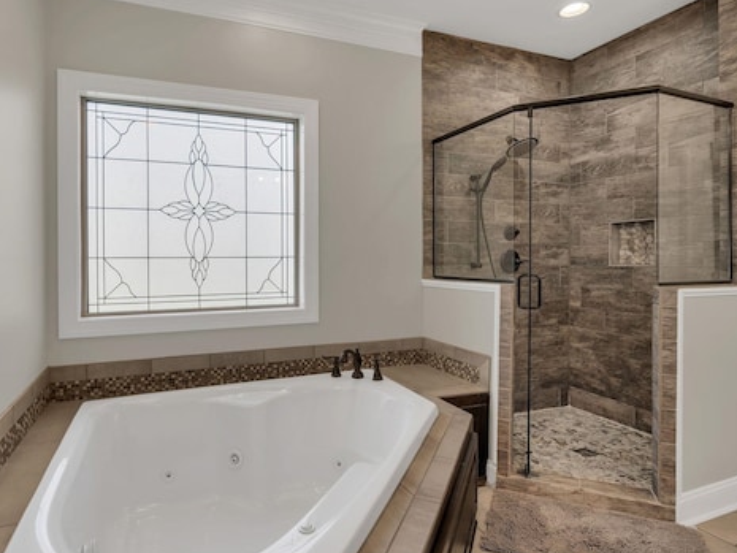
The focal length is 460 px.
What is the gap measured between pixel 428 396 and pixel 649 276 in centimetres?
177

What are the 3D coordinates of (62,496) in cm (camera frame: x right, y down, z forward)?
(-86, 62, 125)

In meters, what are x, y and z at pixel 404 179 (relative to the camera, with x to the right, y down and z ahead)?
(0.22, -0.60, 2.88)

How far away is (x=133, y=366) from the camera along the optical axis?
223cm

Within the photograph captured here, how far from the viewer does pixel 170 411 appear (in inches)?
79.8

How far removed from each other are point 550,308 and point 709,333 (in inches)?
48.7

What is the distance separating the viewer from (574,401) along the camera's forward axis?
11.7ft

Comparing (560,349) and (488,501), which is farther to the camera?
(560,349)

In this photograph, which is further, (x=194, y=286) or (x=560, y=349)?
(x=560, y=349)

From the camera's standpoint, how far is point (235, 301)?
2.55m

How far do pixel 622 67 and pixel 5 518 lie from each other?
3.94 metres

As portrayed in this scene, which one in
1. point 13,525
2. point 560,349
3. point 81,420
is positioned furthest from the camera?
point 560,349

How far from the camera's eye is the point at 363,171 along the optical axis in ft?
8.98

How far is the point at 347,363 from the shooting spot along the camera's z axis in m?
2.72

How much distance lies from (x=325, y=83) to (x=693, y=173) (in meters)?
1.98

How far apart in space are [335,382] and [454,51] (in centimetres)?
229

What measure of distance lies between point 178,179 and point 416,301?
5.15ft

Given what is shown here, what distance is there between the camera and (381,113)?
2793mm

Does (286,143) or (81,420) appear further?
(286,143)

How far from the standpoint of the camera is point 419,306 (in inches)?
117

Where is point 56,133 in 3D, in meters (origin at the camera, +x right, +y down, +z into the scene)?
(-1.46, -0.67, 2.07)

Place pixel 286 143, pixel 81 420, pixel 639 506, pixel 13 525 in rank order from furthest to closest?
pixel 286 143, pixel 639 506, pixel 81 420, pixel 13 525

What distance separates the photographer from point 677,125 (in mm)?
2389
